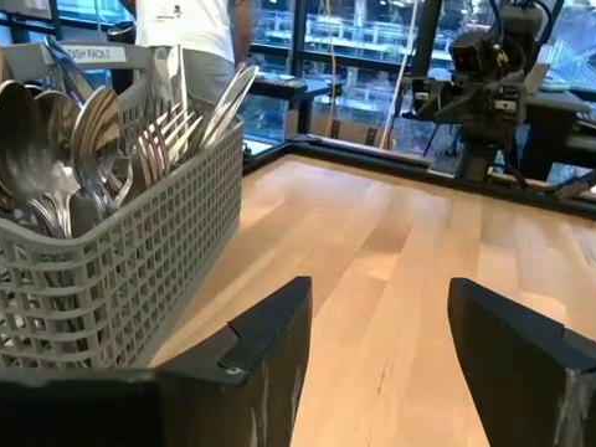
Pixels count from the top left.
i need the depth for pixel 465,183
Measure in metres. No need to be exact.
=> ~0.70 m
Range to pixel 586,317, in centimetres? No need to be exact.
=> ~39 cm
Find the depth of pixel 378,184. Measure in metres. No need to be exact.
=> ~0.70 m
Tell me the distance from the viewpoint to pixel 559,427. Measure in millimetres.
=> ~56 mm
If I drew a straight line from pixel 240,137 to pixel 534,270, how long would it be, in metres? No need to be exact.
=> ~0.39 m
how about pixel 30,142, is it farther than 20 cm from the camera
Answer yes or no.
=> yes
